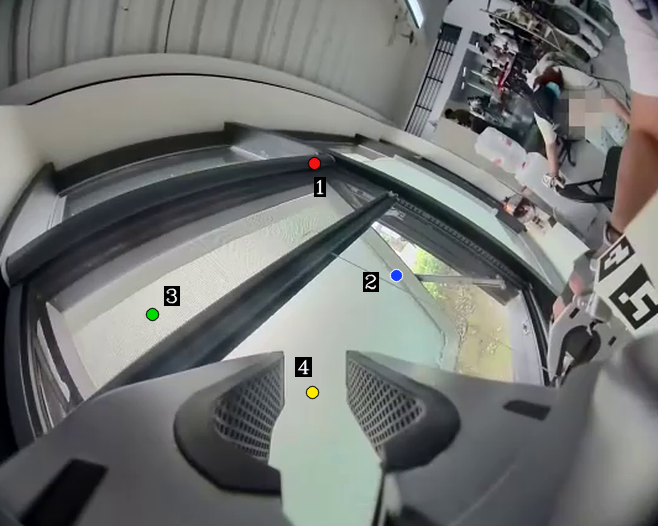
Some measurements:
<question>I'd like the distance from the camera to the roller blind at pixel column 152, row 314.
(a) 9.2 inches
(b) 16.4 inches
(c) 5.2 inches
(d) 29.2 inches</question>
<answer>a</answer>
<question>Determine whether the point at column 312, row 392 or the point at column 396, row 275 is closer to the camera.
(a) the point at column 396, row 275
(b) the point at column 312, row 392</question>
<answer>b</answer>
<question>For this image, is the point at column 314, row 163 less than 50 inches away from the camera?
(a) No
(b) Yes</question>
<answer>b</answer>
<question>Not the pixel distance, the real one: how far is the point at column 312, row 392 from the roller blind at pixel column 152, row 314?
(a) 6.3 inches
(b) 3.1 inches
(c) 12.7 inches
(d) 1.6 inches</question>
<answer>c</answer>
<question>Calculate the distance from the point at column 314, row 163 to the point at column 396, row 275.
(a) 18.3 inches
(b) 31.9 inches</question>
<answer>a</answer>
